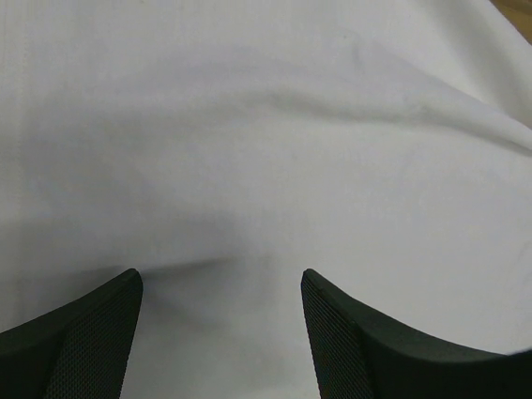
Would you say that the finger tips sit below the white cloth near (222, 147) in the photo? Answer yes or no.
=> Yes
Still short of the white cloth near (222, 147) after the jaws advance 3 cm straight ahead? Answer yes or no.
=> Yes
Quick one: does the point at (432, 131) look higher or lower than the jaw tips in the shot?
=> Higher
